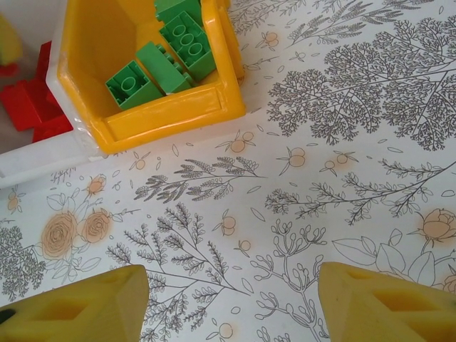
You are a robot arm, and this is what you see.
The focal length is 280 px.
How far must I push the gripper forward so the fingertips line up with the small green lego located at (x=182, y=33)?
=> The axial distance from the jaws to the small green lego located at (x=182, y=33) is 20.4 cm.
Suppose you drive the end effector forward by 10 cm. Would you still come up short of the white container located at (x=26, y=160)? (yes/no)
=> Yes
How far is the yellow container located at (x=105, y=31) in front of your fingers, counting only the gripper's forward direction?
=> Along the tool axis, the yellow container located at (x=105, y=31) sits beyond the tool tip by 19.8 cm.
